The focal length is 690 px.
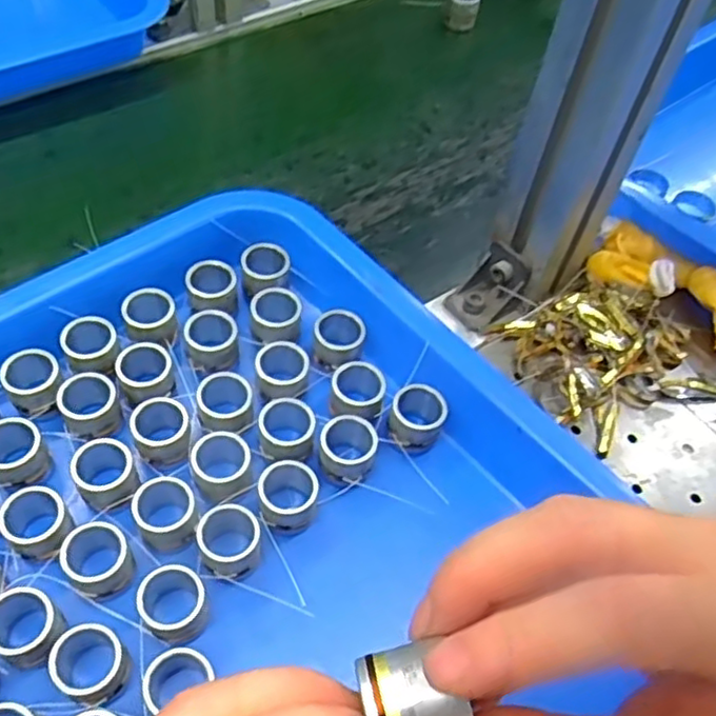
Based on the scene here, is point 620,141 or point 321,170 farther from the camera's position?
point 321,170

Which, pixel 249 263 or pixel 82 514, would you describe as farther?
pixel 249 263

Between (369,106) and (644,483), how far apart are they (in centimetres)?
32.5

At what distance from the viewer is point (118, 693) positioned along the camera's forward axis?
0.785 feet

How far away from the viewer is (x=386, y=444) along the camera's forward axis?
0.320 metres

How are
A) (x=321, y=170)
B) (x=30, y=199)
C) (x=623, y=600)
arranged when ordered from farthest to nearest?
1. (x=321, y=170)
2. (x=30, y=199)
3. (x=623, y=600)

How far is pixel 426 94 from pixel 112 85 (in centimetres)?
22.7

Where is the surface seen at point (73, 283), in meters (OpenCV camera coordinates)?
(-0.134, -0.034, 0.324)

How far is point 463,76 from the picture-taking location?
1.806 feet

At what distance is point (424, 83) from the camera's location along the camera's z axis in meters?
0.543

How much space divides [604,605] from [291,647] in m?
0.172

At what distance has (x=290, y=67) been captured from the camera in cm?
53.0

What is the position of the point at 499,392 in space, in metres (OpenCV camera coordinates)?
(0.063, 0.016, 0.314)

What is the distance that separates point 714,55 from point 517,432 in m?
0.436

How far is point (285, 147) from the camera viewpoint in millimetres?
476

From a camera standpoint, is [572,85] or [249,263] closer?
[572,85]

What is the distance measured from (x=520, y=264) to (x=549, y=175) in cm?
5.1

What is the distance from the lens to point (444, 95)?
1.751 ft

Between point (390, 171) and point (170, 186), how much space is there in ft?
0.467

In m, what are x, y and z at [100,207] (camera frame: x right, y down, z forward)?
(-0.156, -0.089, 0.421)

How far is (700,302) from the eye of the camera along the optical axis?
0.401 metres

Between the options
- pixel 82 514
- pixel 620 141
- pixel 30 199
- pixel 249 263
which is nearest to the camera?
pixel 82 514

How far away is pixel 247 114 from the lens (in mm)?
496
